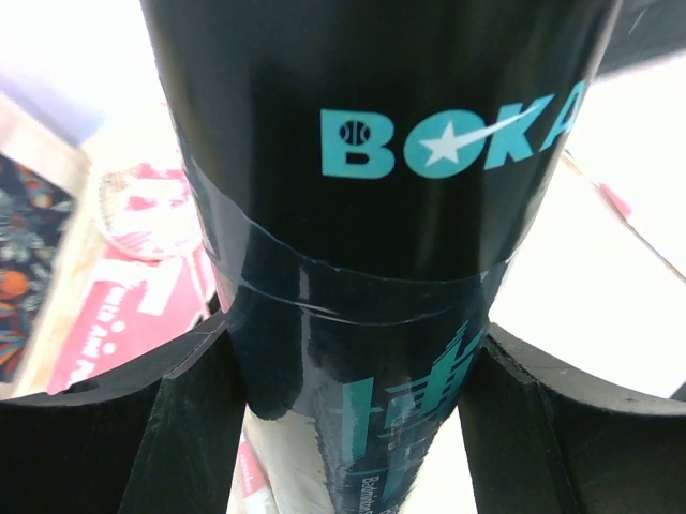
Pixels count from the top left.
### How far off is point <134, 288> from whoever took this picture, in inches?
18.4

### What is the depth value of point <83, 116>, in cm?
58.8

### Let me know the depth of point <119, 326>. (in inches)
17.7

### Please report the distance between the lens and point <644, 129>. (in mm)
450

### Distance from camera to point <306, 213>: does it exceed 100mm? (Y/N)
N.

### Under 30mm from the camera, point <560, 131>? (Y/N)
N.

